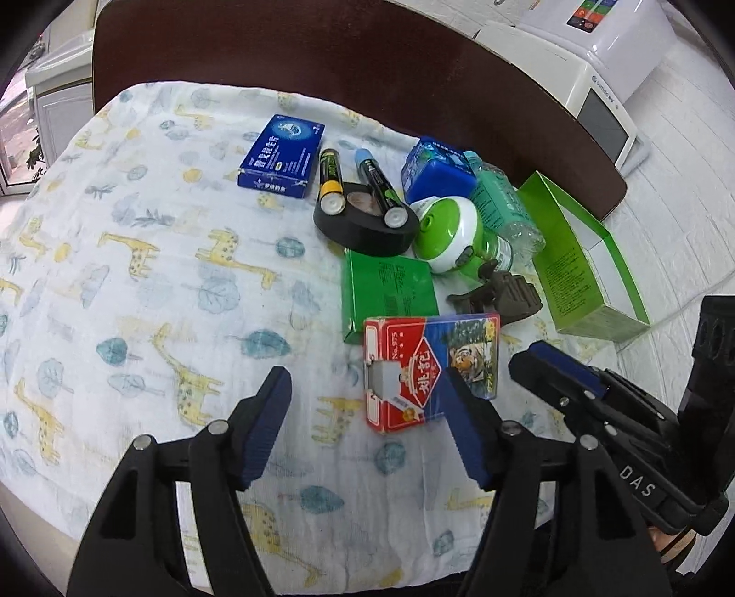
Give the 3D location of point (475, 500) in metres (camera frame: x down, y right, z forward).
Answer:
(0.129, 0.069, 0.138)

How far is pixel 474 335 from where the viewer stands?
15.6 cm

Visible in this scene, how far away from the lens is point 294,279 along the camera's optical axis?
17.1 cm

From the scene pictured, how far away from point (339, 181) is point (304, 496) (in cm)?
18.1

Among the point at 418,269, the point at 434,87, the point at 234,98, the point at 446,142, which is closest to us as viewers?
the point at 418,269

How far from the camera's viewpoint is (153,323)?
0.123 meters

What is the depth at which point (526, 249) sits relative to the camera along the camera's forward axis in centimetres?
23.9

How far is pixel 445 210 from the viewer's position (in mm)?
184

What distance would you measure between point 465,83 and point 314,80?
16.3 cm

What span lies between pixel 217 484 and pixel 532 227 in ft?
0.939

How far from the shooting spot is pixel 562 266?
0.260m

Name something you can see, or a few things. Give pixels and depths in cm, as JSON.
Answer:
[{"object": "blue medicine box", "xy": [283, 156], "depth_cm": 19.8}, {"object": "black tape roll", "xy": [368, 230], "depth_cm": 16.5}, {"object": "green flat box", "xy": [391, 294], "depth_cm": 16.8}, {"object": "giraffe-print cloth", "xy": [138, 285], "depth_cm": 12.7}]

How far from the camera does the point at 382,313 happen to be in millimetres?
159

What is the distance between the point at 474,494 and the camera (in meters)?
0.140

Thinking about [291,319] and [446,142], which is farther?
[446,142]

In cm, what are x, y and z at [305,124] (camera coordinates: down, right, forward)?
(-17.3, -6.2, 23.3)

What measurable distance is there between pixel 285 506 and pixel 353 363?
0.089 m

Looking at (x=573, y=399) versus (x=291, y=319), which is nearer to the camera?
(x=573, y=399)
